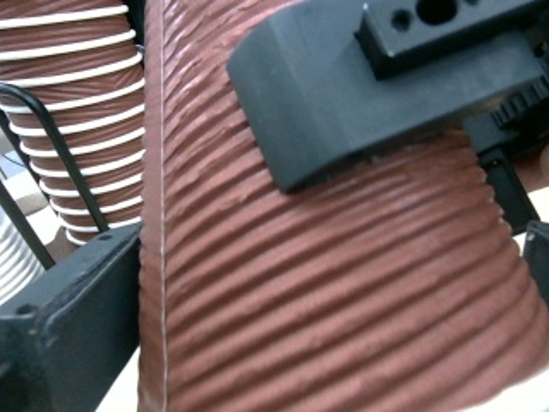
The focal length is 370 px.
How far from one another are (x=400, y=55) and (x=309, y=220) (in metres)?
0.02

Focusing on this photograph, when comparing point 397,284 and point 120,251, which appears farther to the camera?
point 120,251

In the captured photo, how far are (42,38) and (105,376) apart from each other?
0.620ft

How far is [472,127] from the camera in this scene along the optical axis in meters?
0.10

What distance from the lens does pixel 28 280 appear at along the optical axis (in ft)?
0.76

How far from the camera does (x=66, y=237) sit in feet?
0.94

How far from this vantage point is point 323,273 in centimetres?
4.8

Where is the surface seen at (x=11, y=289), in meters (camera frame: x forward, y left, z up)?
(0.223, 0.148, -0.047)

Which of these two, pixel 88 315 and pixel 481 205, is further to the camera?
pixel 88 315

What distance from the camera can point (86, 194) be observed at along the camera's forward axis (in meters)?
0.24

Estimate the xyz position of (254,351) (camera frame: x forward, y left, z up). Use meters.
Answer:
(0.053, 0.003, -0.021)

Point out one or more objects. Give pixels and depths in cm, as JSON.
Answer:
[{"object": "cup", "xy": [330, 284], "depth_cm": 4.6}]

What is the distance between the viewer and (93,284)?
8.2 cm

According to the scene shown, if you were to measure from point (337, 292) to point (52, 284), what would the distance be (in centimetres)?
6.3

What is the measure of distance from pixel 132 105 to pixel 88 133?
31 mm

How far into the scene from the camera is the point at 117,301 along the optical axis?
0.09 m

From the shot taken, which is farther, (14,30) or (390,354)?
(14,30)

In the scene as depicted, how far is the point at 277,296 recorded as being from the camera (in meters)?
0.05
